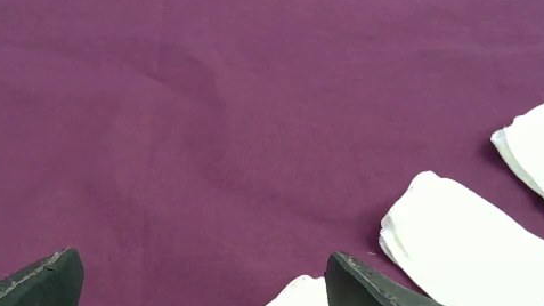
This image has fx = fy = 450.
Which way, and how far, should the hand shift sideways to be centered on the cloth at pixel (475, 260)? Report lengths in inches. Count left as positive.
-4.6
